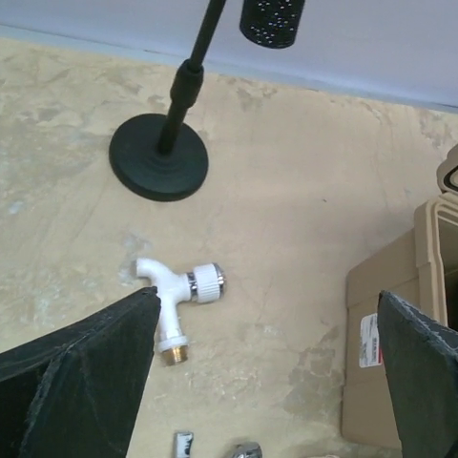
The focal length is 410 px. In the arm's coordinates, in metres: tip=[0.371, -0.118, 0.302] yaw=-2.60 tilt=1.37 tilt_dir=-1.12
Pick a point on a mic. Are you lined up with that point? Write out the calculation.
Mic: pixel (265, 29)
Spot straight below the gripper: (151, 396)
Error right in the image: about 0.003 m
Error up in the image: about 0.191 m
Image right, in the arm's axes = (cos(yaw), sin(yaw)) = (cos(-2.60), sin(-2.60)) = (-0.857, -0.516)
Image up, in the arm's axes = (-sin(yaw), cos(yaw)) = (0.516, -0.857)
Move = error right * image right + error up * image up = 0.003 * (-0.857, -0.516) + 0.191 * (0.516, -0.857) = (0.096, -0.165) m
Target = tip + move = (0.371, -0.118) + (0.096, -0.165) = (0.467, -0.283) m
Length of the move = sqrt(0.096^2 + (-0.165)^2) = 0.191 m
Lined up (within 0.02 m)? 0.191 >= 0.02, so no
